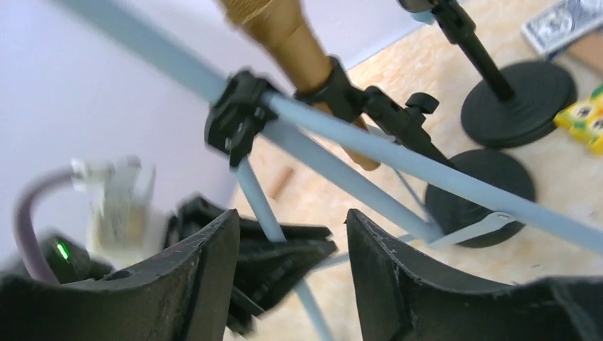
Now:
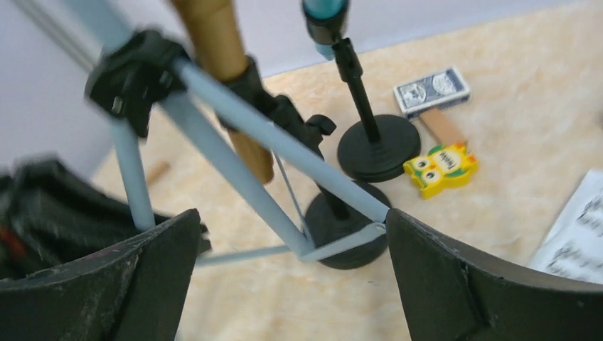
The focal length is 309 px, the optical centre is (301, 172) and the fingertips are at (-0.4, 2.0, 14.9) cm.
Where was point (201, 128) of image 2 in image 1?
[297, 143]
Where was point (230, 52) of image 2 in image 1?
[311, 63]
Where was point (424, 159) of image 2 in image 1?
[585, 105]
